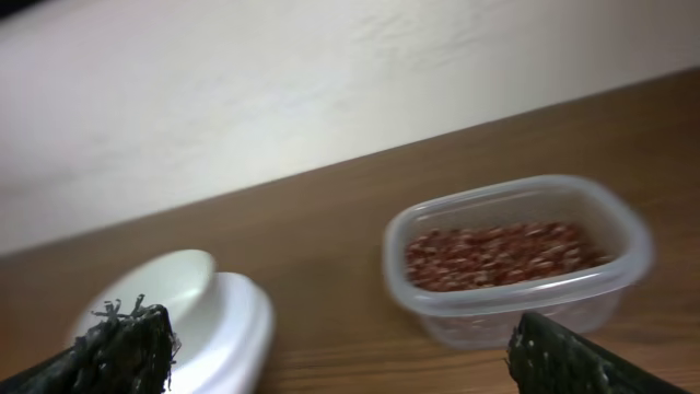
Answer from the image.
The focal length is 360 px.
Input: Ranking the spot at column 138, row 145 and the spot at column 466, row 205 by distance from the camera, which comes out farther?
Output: spot at column 138, row 145
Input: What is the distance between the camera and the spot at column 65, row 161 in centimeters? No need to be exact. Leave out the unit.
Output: 69
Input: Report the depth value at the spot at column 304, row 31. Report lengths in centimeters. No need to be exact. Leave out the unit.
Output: 54
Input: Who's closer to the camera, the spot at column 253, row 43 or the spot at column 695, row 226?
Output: spot at column 695, row 226
